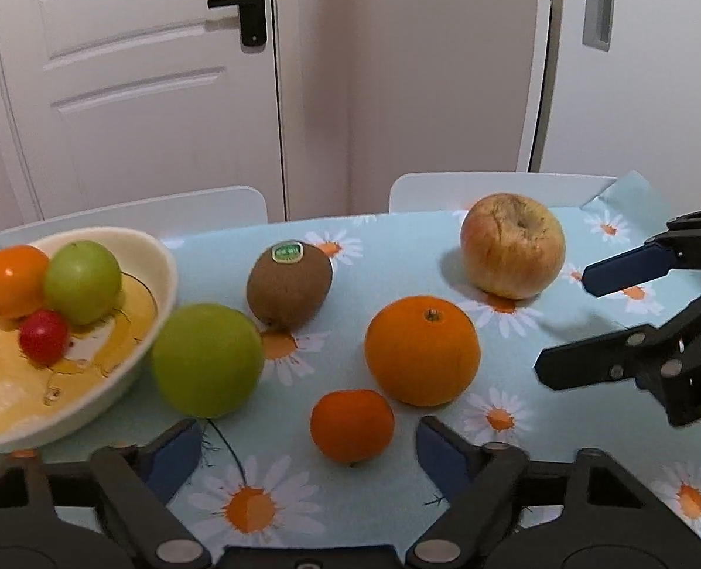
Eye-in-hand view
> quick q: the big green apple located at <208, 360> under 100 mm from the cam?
no
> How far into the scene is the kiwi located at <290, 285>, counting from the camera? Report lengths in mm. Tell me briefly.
Approximately 243 mm.
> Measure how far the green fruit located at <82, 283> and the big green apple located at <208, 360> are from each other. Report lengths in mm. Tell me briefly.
Around 109 mm, point to point.
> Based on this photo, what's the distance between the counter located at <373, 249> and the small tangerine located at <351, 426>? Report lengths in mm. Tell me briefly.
They're about 178 mm apart.
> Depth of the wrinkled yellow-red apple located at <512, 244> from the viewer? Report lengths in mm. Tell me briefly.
Its depth is about 252 mm.
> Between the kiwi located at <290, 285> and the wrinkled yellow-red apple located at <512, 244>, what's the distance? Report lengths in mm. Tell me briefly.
135 mm or so.
